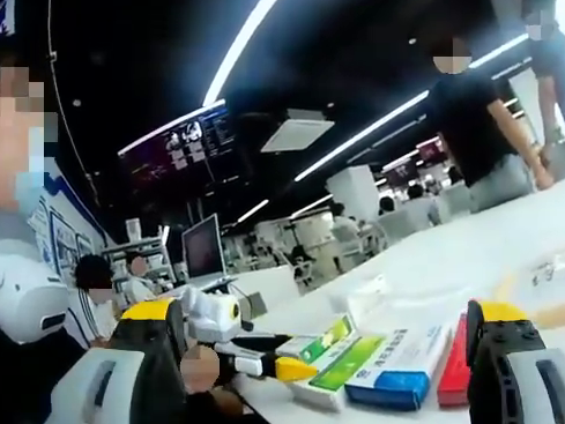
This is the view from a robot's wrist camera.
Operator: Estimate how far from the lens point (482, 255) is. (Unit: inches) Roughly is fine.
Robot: 17 inches
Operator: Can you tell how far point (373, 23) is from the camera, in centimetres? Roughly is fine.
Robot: 200 centimetres
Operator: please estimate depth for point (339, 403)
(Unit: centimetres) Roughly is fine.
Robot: 20 centimetres
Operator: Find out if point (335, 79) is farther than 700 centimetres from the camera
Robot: no
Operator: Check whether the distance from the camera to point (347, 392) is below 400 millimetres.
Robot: yes
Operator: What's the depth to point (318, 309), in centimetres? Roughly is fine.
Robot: 61 centimetres
